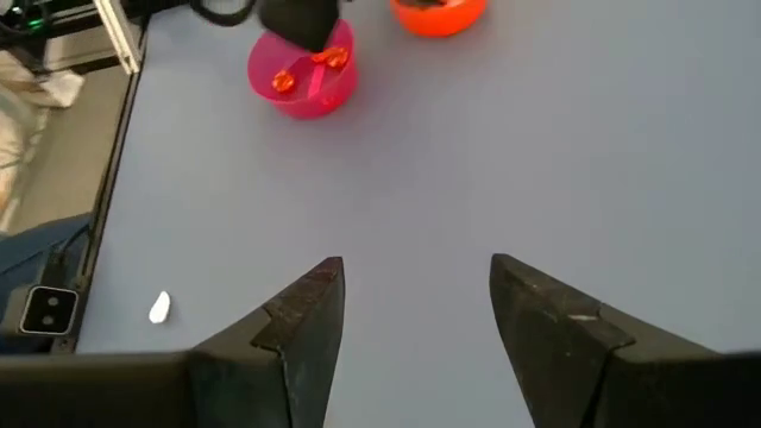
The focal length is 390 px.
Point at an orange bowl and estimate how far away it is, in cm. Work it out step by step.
Position in the image: (434, 21)
Edges: (397, 18), (477, 18)
Apparent span = 477 - 397 = 80 px
Physical span: about 8.2 cm
Distance from the camera = focal length * physical span / apparent span = 390 * 8.2 / 80 = 40.0 cm
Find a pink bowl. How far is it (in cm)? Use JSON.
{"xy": [328, 96], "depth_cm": 38.4}
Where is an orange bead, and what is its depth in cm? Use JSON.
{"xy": [283, 82], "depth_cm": 43.2}
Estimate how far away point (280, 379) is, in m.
0.059
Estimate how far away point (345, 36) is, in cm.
40.6
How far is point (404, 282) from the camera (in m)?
0.329
